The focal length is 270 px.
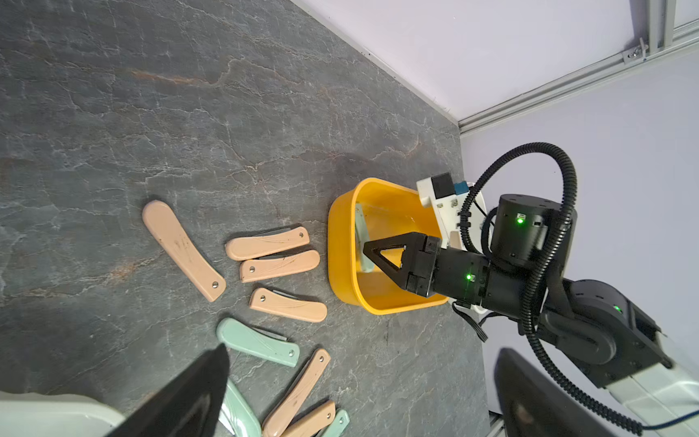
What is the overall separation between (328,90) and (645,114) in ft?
2.13

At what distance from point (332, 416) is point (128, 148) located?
345mm

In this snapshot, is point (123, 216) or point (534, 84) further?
point (534, 84)

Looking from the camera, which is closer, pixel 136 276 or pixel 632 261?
pixel 136 276

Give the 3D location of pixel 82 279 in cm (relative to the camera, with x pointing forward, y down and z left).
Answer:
(21.2, 4.3, 20.3)

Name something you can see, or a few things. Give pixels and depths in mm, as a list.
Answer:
- loose knives (281, 301): 312 mm

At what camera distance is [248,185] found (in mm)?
314

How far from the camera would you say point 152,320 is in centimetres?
23.8

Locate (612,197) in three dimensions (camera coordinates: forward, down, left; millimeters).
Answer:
(573, -41, -559)

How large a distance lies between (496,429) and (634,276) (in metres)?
0.43

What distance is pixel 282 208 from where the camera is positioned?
339mm

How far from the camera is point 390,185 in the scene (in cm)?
38.9

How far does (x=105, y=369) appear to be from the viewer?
0.21 m

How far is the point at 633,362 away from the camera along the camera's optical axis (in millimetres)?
218

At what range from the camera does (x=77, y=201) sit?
0.22m

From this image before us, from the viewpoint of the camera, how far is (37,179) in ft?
0.67

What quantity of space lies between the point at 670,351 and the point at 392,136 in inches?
17.01

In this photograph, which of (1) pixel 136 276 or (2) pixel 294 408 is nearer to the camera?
(1) pixel 136 276
